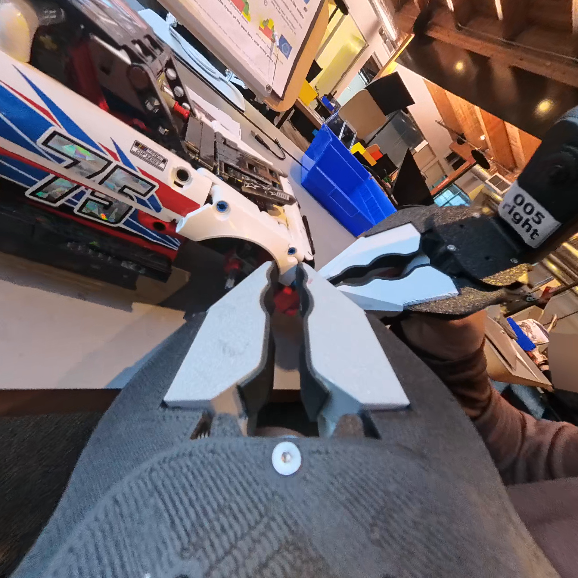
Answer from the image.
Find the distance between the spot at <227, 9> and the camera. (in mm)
Roughly 412 millimetres.
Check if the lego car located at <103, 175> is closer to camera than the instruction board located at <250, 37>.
Yes.
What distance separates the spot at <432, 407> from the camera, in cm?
Roughly 6.3 centimetres.
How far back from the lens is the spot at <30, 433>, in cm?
Roughly 53.4 centimetres.
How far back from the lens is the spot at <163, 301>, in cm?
Roughly 14.4 centimetres.
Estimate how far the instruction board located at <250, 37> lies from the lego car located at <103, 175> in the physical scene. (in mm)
Roughly 547 millimetres.
